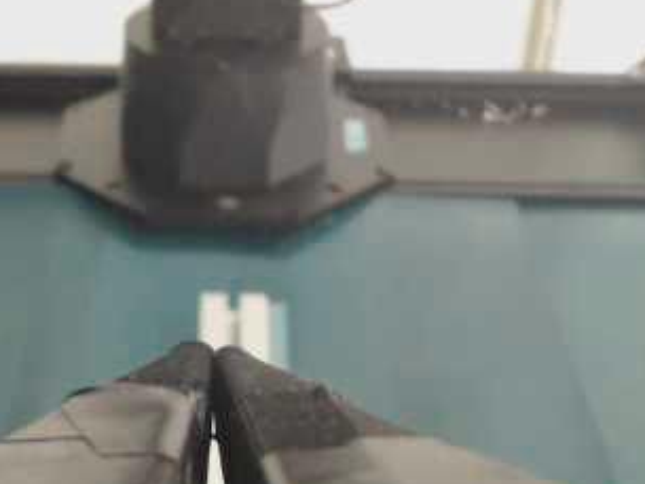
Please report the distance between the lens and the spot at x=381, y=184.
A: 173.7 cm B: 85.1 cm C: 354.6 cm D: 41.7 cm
B
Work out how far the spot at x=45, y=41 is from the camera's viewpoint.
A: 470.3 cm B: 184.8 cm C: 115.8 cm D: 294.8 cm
C
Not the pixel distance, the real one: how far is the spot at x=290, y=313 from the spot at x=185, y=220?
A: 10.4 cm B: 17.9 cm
A
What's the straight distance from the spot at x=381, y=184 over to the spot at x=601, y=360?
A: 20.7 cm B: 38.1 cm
A
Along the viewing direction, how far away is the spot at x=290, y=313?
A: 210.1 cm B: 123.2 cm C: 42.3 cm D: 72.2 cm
D
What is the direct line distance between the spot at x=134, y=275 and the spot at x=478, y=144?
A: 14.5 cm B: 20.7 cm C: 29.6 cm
C
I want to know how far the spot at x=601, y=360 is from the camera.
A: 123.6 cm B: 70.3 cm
B
